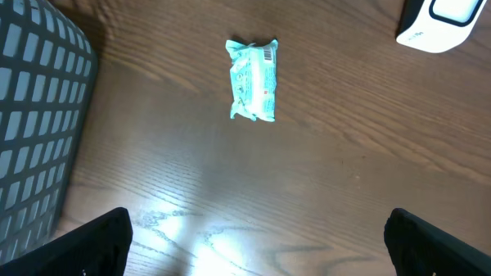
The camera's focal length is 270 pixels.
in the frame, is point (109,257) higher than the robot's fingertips no
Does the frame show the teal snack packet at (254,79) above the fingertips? yes
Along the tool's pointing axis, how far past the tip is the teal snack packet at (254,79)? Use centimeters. about 30.8 centimeters
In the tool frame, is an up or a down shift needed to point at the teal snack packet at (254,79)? down
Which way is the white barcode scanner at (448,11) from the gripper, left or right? right
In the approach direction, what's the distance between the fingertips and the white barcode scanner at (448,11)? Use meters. about 0.341 meters
